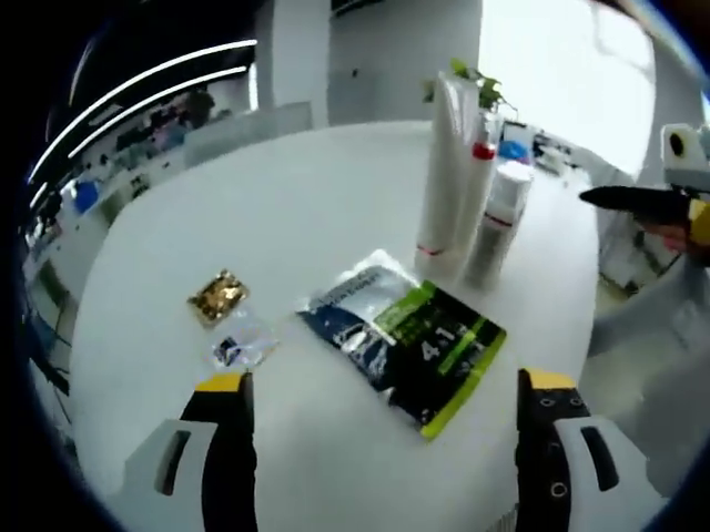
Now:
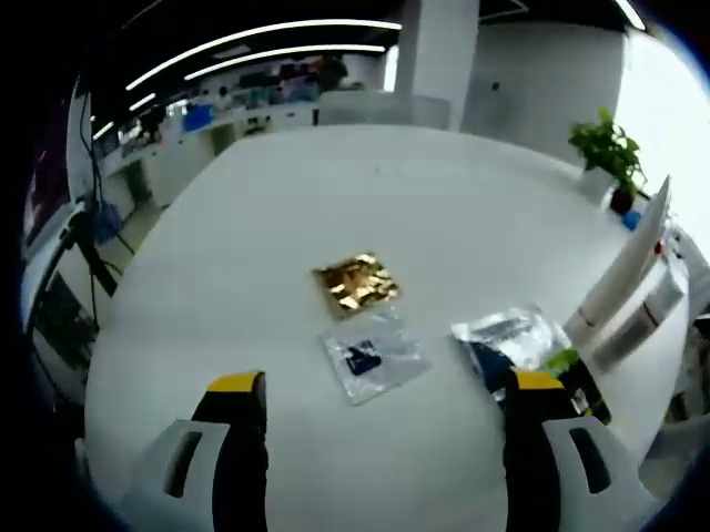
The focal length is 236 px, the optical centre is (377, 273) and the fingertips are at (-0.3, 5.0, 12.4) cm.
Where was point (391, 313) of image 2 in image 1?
[244, 310]
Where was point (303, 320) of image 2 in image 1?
[187, 341]
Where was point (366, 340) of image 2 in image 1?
[228, 338]
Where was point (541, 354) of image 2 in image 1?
[389, 298]
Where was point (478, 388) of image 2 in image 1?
[328, 347]
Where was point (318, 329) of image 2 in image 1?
[198, 343]
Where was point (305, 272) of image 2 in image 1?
[182, 303]
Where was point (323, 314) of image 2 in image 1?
[199, 329]
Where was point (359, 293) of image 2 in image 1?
[220, 304]
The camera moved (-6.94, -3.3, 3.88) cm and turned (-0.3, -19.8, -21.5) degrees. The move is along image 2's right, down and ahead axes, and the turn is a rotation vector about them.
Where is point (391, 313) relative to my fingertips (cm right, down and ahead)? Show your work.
In image 1: (244, 310)
Lens distortion: too large to triangulate
Depth: about 19.0 cm
Right of the camera = (x - centre x) * depth / focal length = (391 - 377) * 19.0 / 236 = 1.1 cm
Down from the camera = (y - centre y) * depth / focal length = (313 - 273) * 19.0 / 236 = 3.2 cm
Offset = (right, down, depth) - fingertips = (1.1, 3.2, 19.0) - (-0.3, 5.0, 12.4) = (1.4, -1.8, 6.6) cm
Between the fingers? no
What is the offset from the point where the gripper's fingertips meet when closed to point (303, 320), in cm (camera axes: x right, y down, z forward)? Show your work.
In image 1: (187, 341)
Lens distortion: too large to triangulate
Depth: about 17.9 cm
Right of the camera: about -5.9 cm
Down from the camera: about 3.8 cm
Offset = (right, down, depth) - fingertips = (-5.9, 3.8, 17.9) - (-0.3, 5.0, 12.4) = (-5.6, -1.2, 5.5) cm
Between the fingers? no
